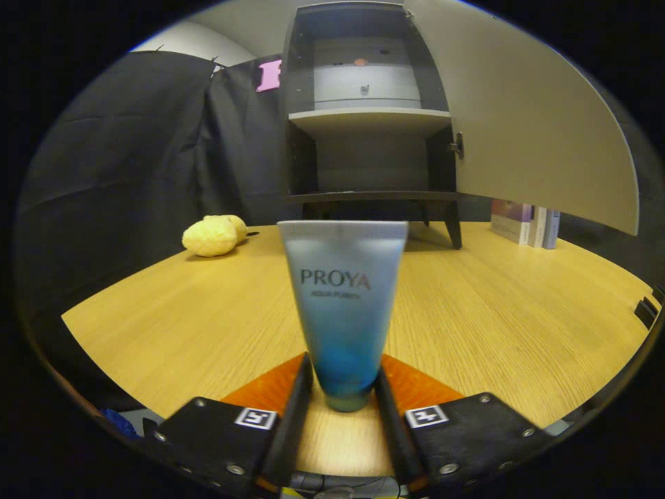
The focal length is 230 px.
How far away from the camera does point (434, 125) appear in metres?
0.385

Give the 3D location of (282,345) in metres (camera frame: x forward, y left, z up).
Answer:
(0.177, 0.045, -0.095)

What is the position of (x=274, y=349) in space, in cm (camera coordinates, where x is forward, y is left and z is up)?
(17.1, 5.0, -9.6)

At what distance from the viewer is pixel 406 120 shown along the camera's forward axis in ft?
1.227

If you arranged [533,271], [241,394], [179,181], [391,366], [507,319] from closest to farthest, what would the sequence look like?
[241,394] → [391,366] → [507,319] → [533,271] → [179,181]

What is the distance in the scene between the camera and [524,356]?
11.0 cm

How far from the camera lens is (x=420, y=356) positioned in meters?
0.145

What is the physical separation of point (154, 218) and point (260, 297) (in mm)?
802

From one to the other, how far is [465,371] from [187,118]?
52.24 inches

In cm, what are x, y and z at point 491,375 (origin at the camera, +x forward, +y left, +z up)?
(10.5, -11.0, -10.0)

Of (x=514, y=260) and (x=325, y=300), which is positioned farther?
(x=514, y=260)

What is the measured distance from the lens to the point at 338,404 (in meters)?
0.103

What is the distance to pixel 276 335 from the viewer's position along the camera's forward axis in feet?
0.636

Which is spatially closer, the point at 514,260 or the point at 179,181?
the point at 514,260

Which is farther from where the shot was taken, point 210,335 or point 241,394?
point 210,335

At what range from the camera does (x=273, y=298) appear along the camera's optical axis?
0.895 ft

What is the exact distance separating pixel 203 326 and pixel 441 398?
0.232m

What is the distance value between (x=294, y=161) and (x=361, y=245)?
16.42 inches

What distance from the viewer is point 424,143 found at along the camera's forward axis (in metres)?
0.547

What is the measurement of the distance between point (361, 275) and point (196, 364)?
17.2cm

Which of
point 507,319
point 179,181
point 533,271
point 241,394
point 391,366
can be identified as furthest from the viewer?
point 179,181

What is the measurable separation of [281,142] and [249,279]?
294mm

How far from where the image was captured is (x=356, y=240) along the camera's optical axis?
75 mm
